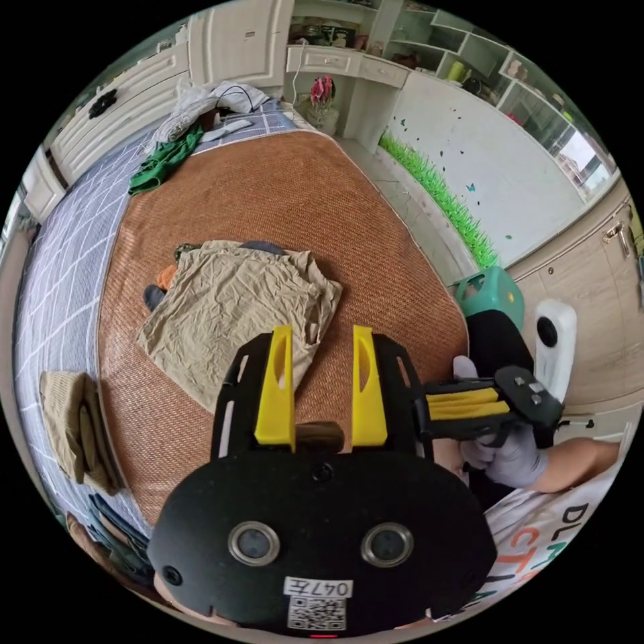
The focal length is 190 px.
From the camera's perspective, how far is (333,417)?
0.578 metres

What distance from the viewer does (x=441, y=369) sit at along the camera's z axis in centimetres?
66.6

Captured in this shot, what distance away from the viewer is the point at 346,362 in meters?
0.630
